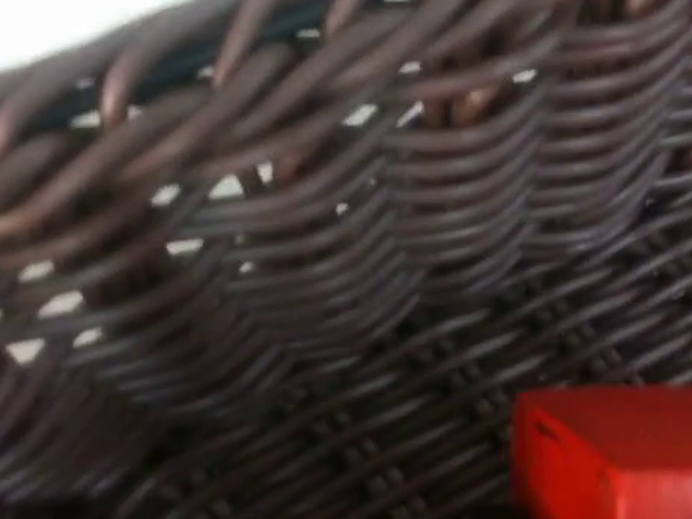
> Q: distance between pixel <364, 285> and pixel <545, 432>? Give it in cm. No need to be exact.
It comes to 4cm.
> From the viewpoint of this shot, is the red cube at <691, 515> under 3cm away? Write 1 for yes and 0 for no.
0
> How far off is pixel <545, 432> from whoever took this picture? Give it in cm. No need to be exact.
11cm.
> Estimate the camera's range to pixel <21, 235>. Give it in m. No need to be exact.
The depth is 0.09m.
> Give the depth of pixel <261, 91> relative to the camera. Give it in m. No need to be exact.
Pixel <261, 91> sits about 0.09m away.
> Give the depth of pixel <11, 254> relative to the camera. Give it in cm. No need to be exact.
I'd estimate 9cm.
